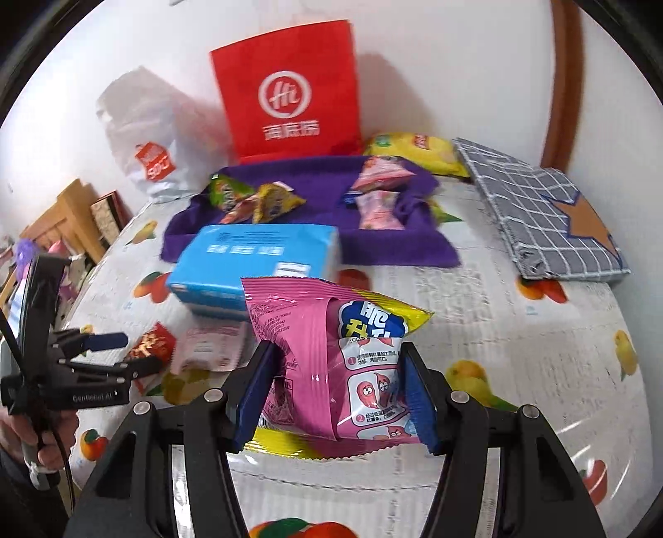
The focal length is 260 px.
**Question:** The table at 497,323 from the white bag at 149,141, distance? In cm, please. Use a full sentence.
**Answer:** The Euclidean distance from the table at 497,323 to the white bag at 149,141 measures 58.7 cm.

**Question:** What's the depth of the table at 497,323 in this frame? In cm, please. Use a full sentence.
**Answer:** From where the picture was taken, the table at 497,323 is about 20.7 cm away.

**Question:** Tell me the distance between the camera and the point at 342,466. In cm, please. Tell me briefly.
**Answer:** The point at 342,466 sits 14.4 cm from the camera.

**Question:** What distance separates the pink snack bag at 332,364 from the camera? In cm, please. Use a full sentence.
**Answer:** In this image, the depth of the pink snack bag at 332,364 is roughly 9.6 cm.

